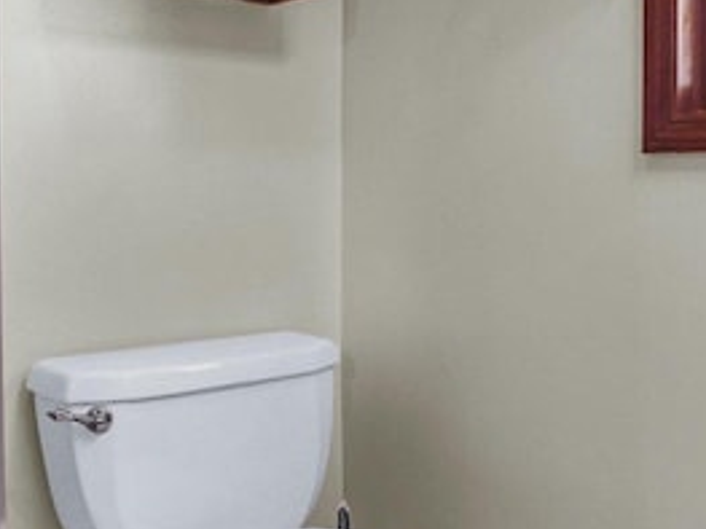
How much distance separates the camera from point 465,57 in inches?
74.2

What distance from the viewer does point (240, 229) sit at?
2.12 m

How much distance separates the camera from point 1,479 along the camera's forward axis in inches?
52.6

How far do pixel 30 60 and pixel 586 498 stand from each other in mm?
1259

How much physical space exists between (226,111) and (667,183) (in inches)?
37.8

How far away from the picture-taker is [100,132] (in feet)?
6.40

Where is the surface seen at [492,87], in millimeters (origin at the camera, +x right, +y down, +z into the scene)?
(264, -337, 1829)

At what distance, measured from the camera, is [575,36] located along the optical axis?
1.66 metres

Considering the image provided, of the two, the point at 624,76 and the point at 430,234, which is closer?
the point at 624,76

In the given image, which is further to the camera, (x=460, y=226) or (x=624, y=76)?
(x=460, y=226)

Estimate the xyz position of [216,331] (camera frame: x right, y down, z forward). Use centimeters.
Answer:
(-26, 13, 210)

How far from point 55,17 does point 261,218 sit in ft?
1.83

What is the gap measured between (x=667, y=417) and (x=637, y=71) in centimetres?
57

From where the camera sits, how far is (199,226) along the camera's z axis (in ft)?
6.79

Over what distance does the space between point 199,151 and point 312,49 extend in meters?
0.34

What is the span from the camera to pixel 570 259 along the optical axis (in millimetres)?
1709

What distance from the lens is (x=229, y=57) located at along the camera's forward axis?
2.08 m

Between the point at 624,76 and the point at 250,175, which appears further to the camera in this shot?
the point at 250,175

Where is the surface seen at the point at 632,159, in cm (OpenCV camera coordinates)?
(47, -17, 158)

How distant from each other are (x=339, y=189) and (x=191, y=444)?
0.69 m

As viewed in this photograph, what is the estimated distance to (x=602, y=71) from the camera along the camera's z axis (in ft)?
5.30
